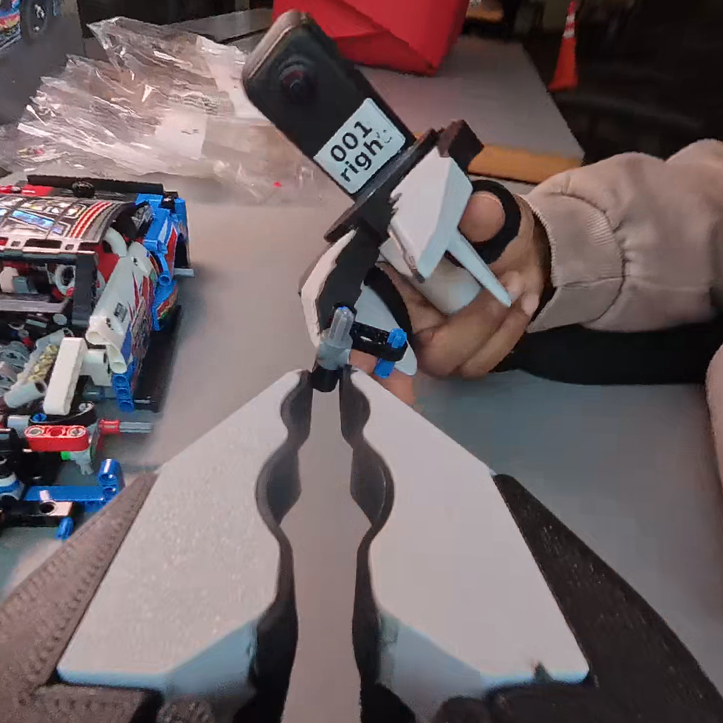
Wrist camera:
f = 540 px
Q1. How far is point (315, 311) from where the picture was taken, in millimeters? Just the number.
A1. 185

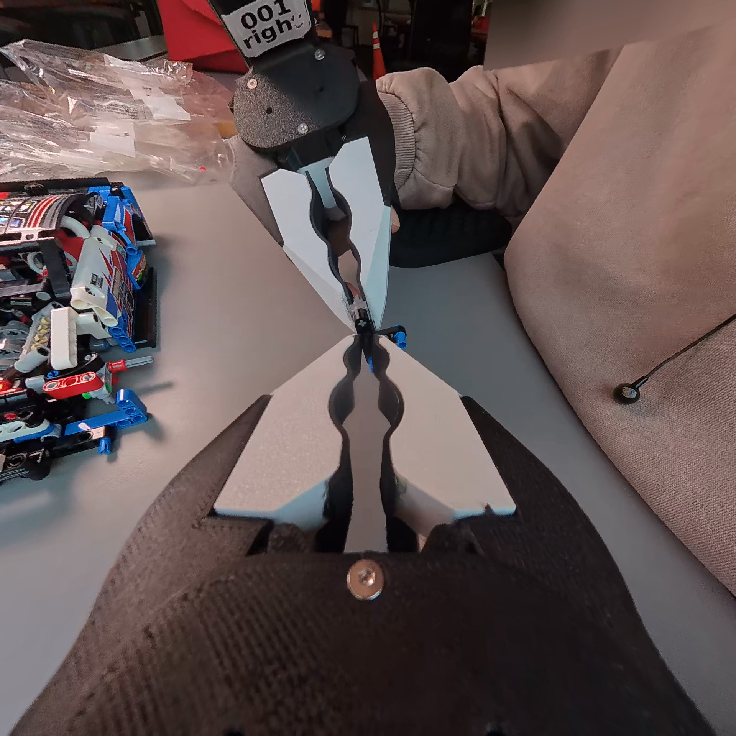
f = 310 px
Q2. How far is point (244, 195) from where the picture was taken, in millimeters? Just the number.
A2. 173

